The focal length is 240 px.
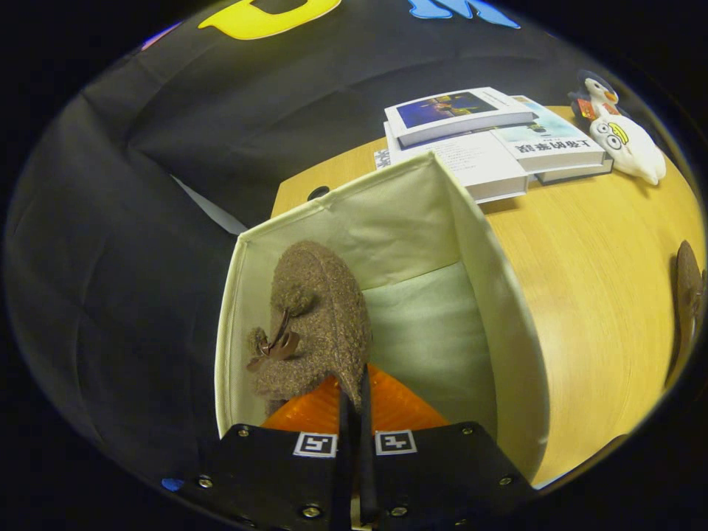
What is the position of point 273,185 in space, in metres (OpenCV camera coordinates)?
(-0.260, -0.298, 0.713)

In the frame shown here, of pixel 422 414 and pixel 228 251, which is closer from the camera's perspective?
pixel 422 414

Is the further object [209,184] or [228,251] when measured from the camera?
[228,251]

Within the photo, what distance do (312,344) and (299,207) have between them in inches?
5.21

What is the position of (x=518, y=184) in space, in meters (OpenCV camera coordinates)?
(0.187, -0.110, 0.217)

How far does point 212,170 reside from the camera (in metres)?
0.63

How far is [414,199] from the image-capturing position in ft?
0.61

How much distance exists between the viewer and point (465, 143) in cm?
26.7

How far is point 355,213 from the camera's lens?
0.668ft

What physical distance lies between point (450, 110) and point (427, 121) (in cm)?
5.3

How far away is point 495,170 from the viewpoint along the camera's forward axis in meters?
0.23

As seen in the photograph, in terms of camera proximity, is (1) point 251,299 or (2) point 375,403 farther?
(1) point 251,299

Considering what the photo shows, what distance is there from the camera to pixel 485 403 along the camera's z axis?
17.6 cm

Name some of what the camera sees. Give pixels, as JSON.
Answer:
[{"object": "cream fabric storage box", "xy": [504, 310]}, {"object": "fuzzy brown shoe", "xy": [319, 317]}, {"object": "white plush toy", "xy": [629, 147]}]

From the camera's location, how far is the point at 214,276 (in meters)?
0.72

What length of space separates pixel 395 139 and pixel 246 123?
44.4 centimetres

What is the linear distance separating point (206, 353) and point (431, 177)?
0.81 m

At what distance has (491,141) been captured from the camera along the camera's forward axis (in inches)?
9.76
